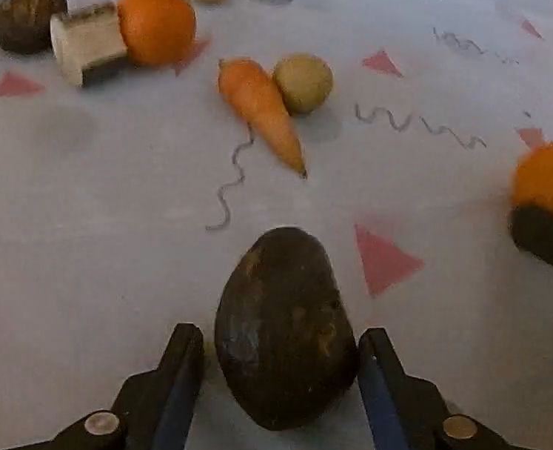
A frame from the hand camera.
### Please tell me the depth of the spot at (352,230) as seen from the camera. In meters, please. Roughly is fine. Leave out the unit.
0.16

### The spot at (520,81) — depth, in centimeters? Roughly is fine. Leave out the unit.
25

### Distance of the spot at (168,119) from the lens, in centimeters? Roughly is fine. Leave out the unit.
17

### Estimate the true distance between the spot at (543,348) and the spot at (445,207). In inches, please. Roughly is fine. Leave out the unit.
3

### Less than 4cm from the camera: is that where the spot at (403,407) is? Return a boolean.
False

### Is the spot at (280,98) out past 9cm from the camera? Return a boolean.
True

